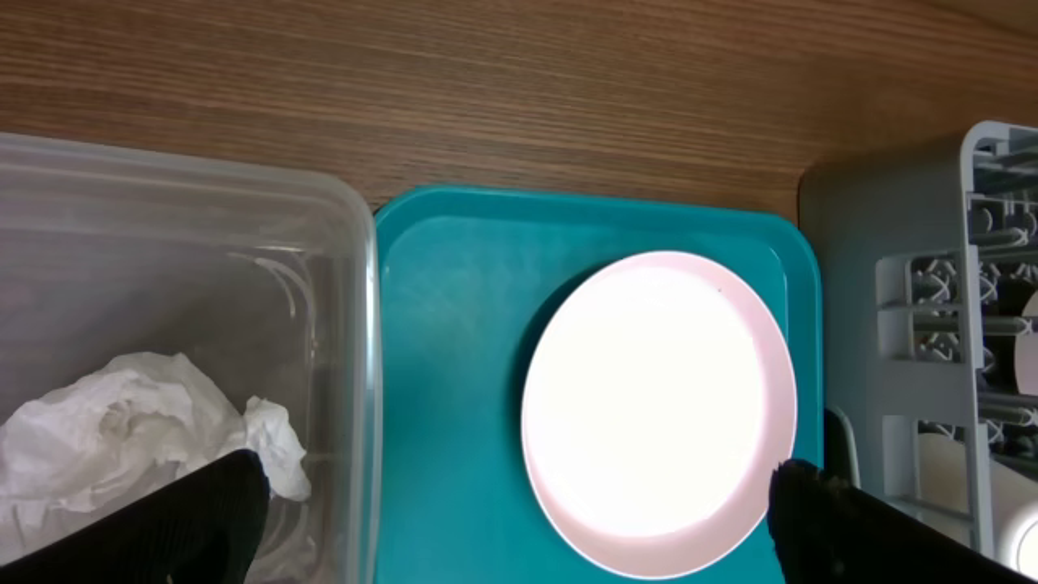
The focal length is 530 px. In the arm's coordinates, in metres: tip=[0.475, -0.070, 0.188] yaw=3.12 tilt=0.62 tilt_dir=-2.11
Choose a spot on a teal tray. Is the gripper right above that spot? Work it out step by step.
Teal tray: at (488, 252)
Going straight down, the gripper lands at: (393, 383)
Error right in the image ~ 0.049 m
Error up in the image ~ 0.072 m
Image right, in the arm's axes = (cos(yaw), sin(yaw)) = (cos(3.12), sin(3.12)) = (-1.000, 0.022)
Image up, in the arm's axes = (-sin(yaw), cos(yaw)) = (-0.022, -1.000)
Move = error right * image right + error up * image up = 0.049 * (-1.000, 0.022) + 0.072 * (-0.022, -1.000) = (-0.051, -0.071) m
Target = tip + move = (0.475, -0.070) + (-0.051, -0.071) = (0.424, -0.141) m
Length of the move = sqrt((-0.051)**2 + (-0.071)**2) = 0.087 m
Lined up (within 0.02 m)? 0.087 >= 0.02, so no
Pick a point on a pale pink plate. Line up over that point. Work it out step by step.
Pale pink plate: at (660, 395)
Going straight down, the gripper lands at: (393, 383)
Error right in the image ~ 0.160 m
Error up in the image ~ -0.011 m
Image right, in the arm's axes = (cos(yaw), sin(yaw)) = (cos(3.12), sin(3.12)) = (-1.000, 0.022)
Image up, in the arm's axes = (-sin(yaw), cos(yaw)) = (-0.022, -1.000)
Move = error right * image right + error up * image up = 0.160 * (-1.000, 0.022) + (-0.011) * (-0.022, -1.000) = (-0.160, 0.015) m
Target = tip + move = (0.475, -0.070) + (-0.160, 0.015) = (0.315, -0.055) m
Length of the move = sqrt((-0.160)**2 + 0.015**2) = 0.161 m
Lined up to begin with (within 0.02 m)? 0.161 >= 0.02, so no
